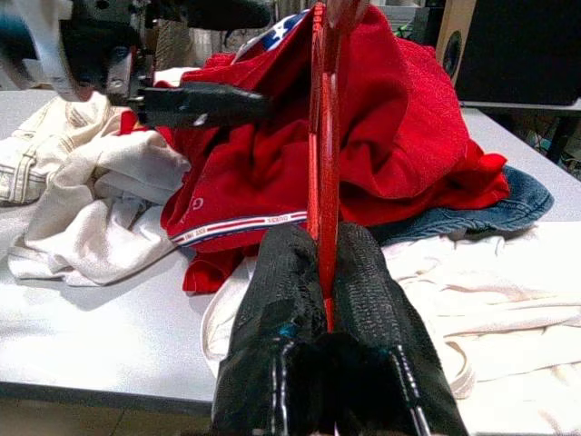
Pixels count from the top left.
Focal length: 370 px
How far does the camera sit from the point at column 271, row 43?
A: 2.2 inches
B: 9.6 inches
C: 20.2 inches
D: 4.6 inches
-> B: 9.6 inches
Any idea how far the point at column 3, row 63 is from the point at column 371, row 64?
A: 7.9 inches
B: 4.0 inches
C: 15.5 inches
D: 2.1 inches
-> A: 7.9 inches
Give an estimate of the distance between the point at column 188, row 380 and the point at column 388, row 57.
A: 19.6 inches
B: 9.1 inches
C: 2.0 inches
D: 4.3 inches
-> B: 9.1 inches
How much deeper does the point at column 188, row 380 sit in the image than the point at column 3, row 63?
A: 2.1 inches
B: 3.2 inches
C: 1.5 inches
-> C: 1.5 inches
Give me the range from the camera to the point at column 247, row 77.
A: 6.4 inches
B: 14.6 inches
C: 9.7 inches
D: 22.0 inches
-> C: 9.7 inches
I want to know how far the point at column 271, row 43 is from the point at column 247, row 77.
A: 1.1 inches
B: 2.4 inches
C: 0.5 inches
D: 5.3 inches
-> A: 1.1 inches
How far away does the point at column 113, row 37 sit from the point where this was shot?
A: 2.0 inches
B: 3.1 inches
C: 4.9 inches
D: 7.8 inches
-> D: 7.8 inches
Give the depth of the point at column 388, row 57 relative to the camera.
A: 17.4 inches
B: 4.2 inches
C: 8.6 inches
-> C: 8.6 inches
